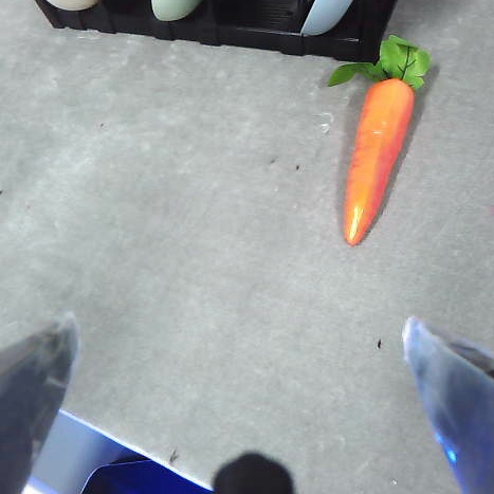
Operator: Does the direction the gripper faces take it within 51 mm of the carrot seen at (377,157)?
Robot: no
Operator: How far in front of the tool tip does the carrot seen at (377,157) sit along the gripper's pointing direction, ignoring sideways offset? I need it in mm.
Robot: Something like 249 mm.
